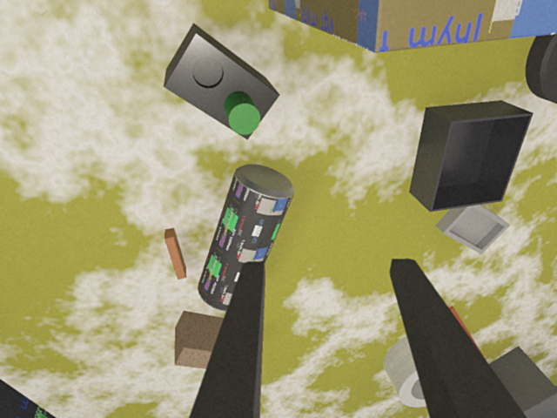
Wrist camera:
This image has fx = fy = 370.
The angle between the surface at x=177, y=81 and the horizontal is 0°.
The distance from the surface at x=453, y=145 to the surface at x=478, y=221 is 4.4 inches.
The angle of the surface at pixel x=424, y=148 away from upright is 0°.
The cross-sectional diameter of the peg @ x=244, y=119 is 0.8 inches.
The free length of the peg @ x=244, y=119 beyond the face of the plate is 1.1 inches.
